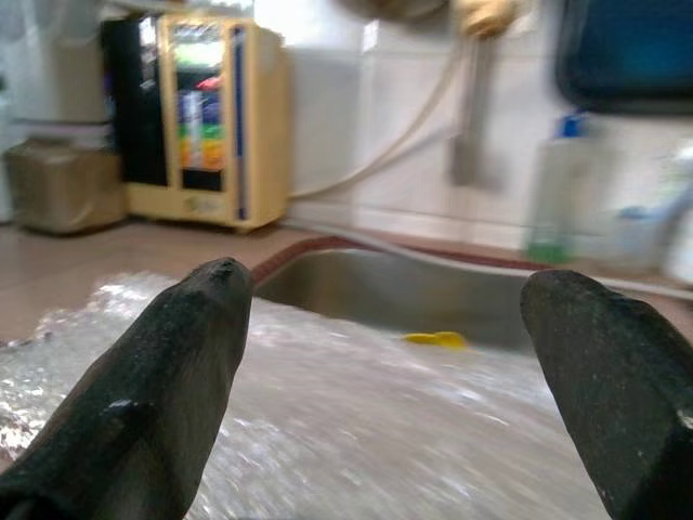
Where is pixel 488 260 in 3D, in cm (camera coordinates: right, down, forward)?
(20.5, 0.9, 61.3)

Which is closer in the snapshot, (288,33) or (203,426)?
(203,426)

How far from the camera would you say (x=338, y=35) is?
2.204ft

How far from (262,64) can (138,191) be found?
0.868 feet

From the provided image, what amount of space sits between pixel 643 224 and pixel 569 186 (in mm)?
102

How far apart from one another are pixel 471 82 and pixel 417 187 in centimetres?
17.3

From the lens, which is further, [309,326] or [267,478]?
[309,326]

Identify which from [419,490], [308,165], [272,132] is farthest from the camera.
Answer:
[308,165]

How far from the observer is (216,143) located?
1.926 feet

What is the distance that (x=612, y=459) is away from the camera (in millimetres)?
68

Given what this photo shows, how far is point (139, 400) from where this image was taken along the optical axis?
5.6 centimetres

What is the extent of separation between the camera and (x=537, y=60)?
0.597 meters

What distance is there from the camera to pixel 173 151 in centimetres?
60.5

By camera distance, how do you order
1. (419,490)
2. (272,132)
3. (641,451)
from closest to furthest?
(641,451), (419,490), (272,132)

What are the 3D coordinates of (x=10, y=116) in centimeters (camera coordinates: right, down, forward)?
(-45.2, -18.6, 57.2)

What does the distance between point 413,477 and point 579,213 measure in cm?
53.2

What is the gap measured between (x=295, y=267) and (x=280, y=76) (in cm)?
28.2

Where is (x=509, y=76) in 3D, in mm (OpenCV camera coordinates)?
(235, -256, 611)

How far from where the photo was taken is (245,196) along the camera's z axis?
601 millimetres

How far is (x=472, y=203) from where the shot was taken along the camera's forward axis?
67.2 centimetres

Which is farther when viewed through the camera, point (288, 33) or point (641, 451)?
point (288, 33)

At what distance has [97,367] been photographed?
0.200ft

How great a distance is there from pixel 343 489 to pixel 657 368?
142 mm
